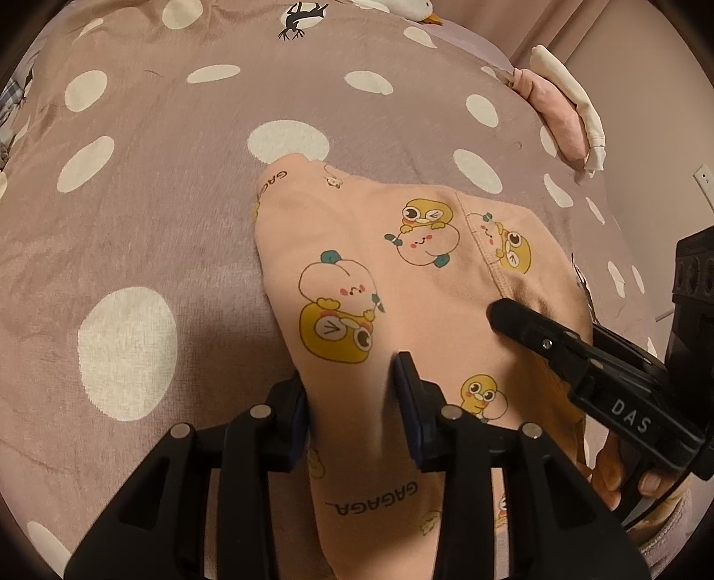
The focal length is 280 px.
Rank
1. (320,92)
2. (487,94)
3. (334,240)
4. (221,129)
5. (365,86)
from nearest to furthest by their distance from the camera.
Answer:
(334,240) < (221,129) < (320,92) < (365,86) < (487,94)

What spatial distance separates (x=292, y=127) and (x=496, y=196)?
21.0 cm

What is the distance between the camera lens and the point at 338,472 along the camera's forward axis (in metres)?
0.08

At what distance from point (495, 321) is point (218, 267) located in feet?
0.49

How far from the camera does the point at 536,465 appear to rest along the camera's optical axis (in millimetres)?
49

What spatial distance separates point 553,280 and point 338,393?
146mm

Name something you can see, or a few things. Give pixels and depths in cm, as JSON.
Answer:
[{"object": "folded pink cloth", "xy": [558, 112], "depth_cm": 33.1}, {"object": "peach garment", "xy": [383, 267], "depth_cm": 13.9}]

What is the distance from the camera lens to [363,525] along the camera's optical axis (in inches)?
2.98

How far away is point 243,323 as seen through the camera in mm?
122

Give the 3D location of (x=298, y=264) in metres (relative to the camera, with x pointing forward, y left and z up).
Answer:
(0.114, 0.025, 0.012)

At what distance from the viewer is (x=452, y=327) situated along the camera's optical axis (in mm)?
135

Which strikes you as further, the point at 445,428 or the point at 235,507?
the point at 445,428

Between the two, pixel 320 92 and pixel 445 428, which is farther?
pixel 320 92

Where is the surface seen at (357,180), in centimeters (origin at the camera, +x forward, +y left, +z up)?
(15.8, 0.0, 6.8)

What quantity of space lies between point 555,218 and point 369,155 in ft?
0.84

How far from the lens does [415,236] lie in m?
0.15

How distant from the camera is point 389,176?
0.675 feet

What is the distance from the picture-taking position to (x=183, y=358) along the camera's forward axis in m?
0.10
